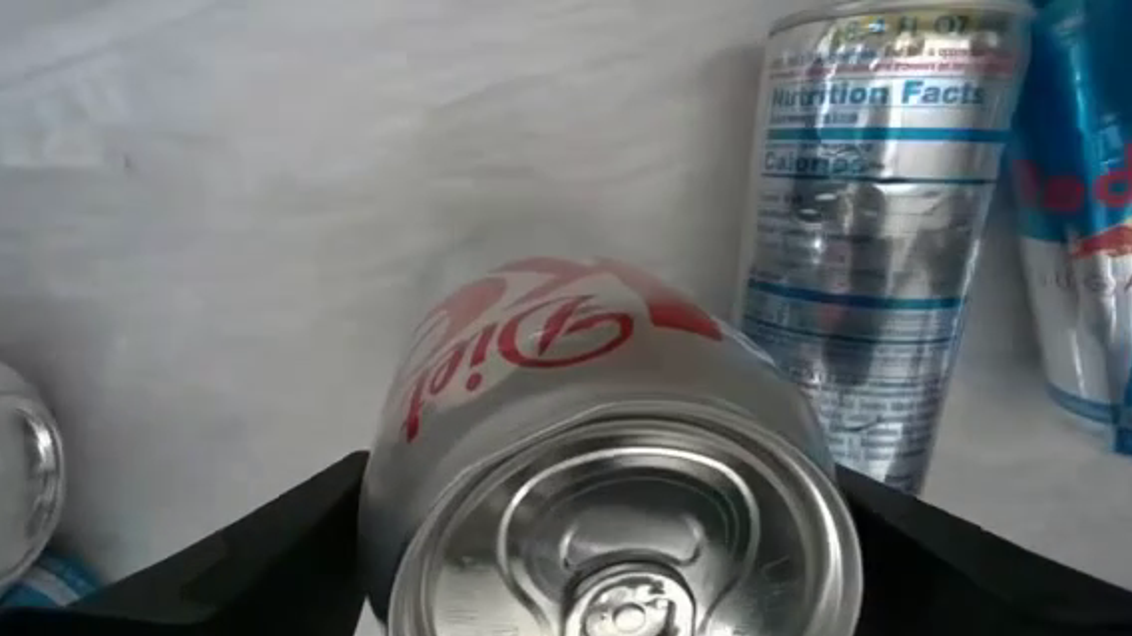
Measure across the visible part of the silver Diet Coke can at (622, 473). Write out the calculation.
Physical size ≈ 5.7 cm
Edge pixels: (365, 473), (834, 473)
Size in the image = 834 - 365 = 469 px
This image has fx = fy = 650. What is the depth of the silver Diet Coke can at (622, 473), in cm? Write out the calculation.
Depth = focal length · physical size / size in the image = 650 · 5.7 / 469 = 7.9 cm
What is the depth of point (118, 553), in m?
0.20
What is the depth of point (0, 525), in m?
0.16
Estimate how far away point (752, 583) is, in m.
0.08
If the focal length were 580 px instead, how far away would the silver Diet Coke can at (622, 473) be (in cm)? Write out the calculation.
Depth = focal length · physical size / size in the image = 580 · 5.7 / 469 = 7.0 cm
